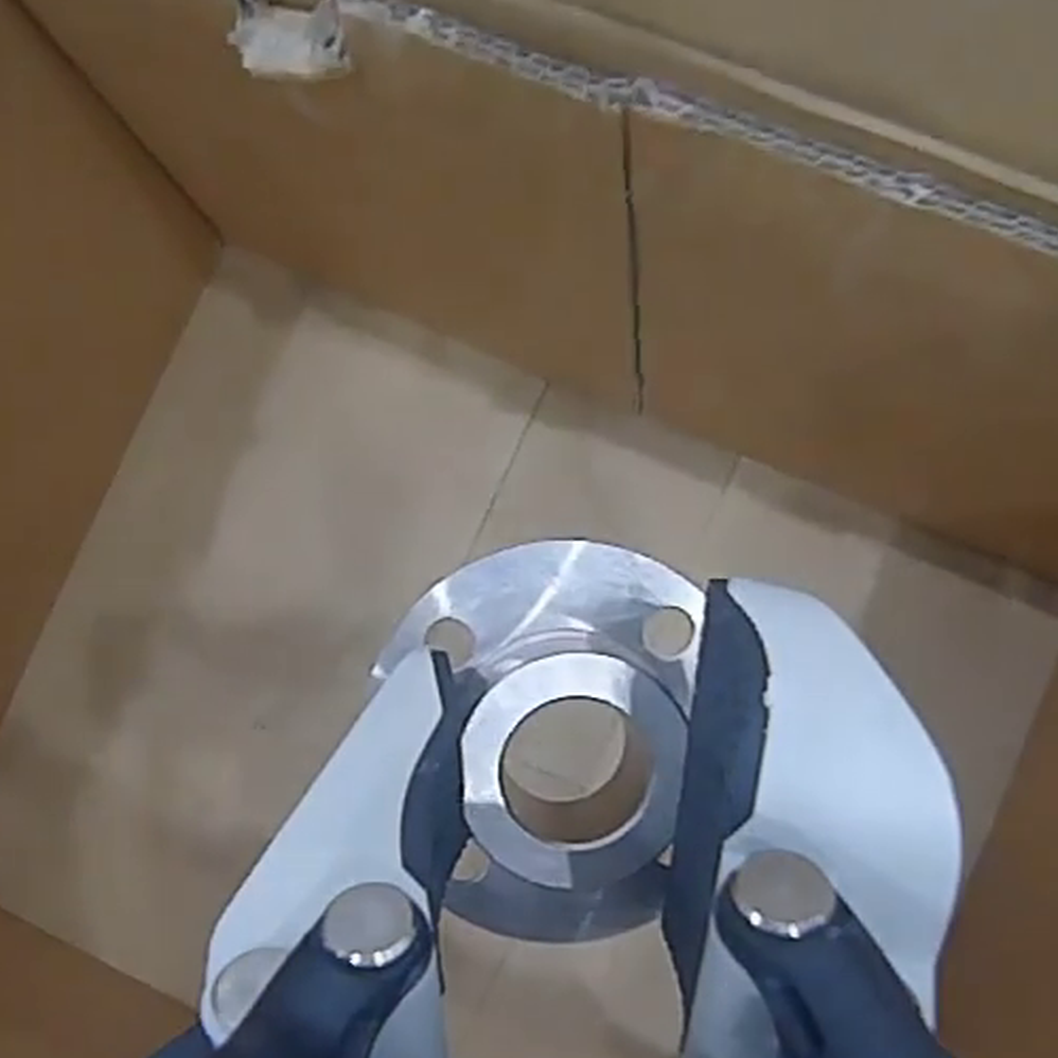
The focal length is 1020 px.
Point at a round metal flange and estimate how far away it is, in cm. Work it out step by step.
Location: (545, 622)
Edge pixels: (500, 931), (552, 540)
Apparent size = √((552 − 500)² + (931 − 540)²) = 394 px
Actual size ≈ 5.0 cm
Distance = focal length × actual size / apparent size = 1020 × 5.0 / 394 = 12.9 cm
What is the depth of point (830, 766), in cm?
9.9
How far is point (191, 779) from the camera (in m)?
0.311
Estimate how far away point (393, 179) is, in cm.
21.7
